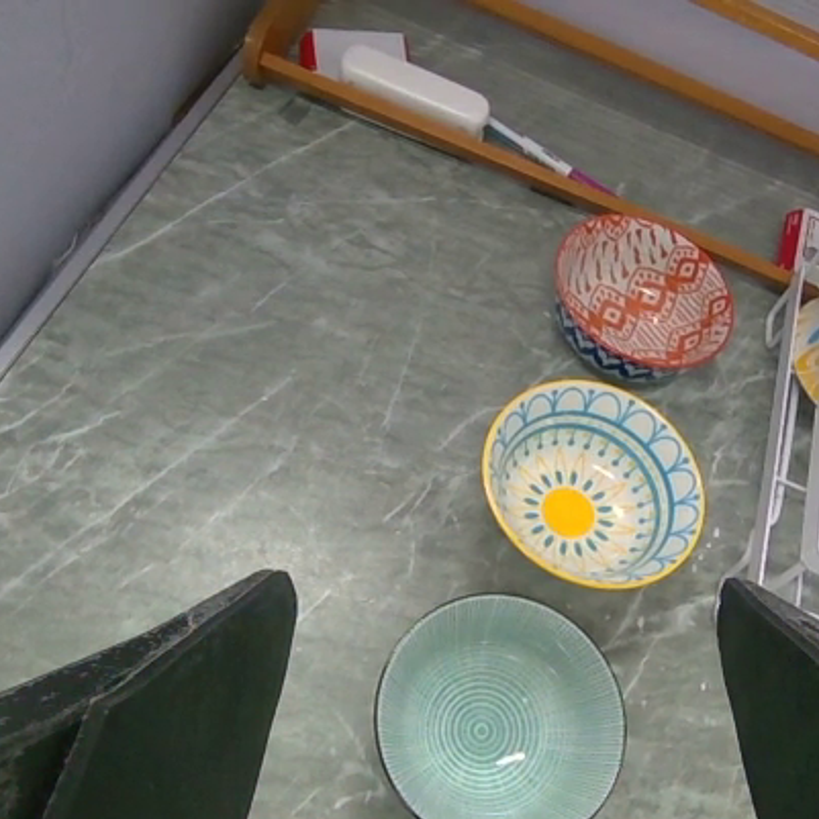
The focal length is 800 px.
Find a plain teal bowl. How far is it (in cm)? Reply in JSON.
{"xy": [501, 719], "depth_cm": 39.4}
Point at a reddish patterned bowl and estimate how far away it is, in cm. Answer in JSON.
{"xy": [646, 311], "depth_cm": 53.6}
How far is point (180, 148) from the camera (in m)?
0.51
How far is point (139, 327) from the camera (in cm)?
44.9
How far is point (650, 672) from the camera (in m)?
0.44
